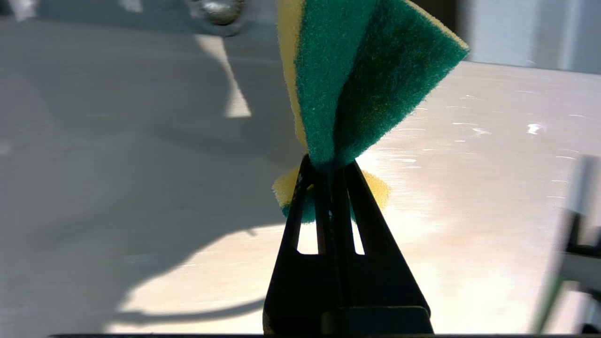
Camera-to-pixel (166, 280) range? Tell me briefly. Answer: About 27.4 cm.
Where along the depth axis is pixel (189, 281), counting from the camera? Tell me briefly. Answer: I'd say 28.4 cm.
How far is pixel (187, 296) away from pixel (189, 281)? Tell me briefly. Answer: About 1.5 cm, straight-line.
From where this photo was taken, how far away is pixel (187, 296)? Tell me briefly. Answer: 28.5 cm, roughly.
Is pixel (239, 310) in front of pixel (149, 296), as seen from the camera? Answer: no
